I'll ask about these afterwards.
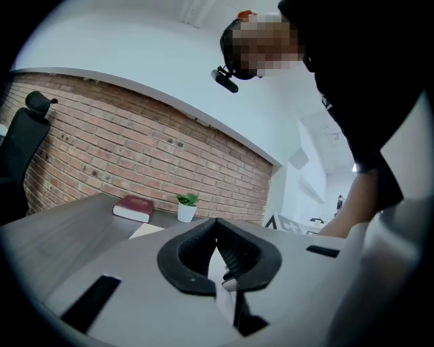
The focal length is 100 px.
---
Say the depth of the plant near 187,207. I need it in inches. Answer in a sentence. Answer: Judging by eye, the plant near 187,207 is 20.7 inches from the camera.
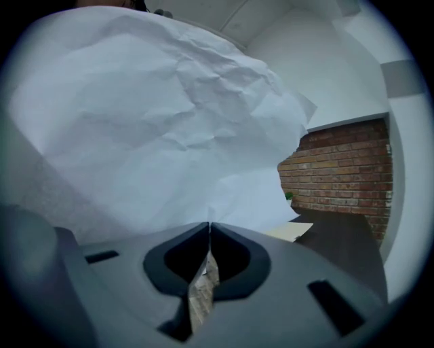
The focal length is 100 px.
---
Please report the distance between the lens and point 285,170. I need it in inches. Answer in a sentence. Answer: Seen from the camera, point 285,170 lies at a depth of 36.5 inches.
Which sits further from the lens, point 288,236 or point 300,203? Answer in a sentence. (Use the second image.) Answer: Comparing point 288,236 and point 300,203, the more distant object is point 300,203.
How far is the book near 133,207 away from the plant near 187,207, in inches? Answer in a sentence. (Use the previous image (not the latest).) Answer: The distance from the book near 133,207 to the plant near 187,207 is 10.3 inches.
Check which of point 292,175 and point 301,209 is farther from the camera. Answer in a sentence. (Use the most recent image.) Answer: In terms of distance to the camera, between point 292,175 and point 301,209 the larger belongs to point 292,175.
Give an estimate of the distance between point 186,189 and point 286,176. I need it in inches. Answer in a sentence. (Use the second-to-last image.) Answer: The estimated distance from point 286,176 to point 186,189 is 41.7 inches.
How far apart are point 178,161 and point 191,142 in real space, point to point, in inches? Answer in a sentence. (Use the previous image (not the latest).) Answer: The vector from point 178,161 to point 191,142 has a length of 6.6 inches.
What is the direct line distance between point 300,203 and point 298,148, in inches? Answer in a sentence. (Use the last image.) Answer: Measured in 3D, the distance from point 300,203 to point 298,148 is 20.6 inches.
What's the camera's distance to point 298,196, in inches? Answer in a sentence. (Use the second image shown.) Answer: The depth of point 298,196 is 31.4 inches.
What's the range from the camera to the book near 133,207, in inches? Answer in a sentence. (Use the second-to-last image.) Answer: The book near 133,207 has a depth from the camera of 14.1 inches.
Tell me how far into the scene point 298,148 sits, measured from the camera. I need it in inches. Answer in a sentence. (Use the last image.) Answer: From where the picture was taken, point 298,148 is about 31.2 inches away.
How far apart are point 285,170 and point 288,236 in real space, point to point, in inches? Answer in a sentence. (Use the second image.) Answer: Point 288,236 lies at a distance from point 285,170 of about 29.9 inches.
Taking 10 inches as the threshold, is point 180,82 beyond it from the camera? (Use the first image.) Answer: Yes.
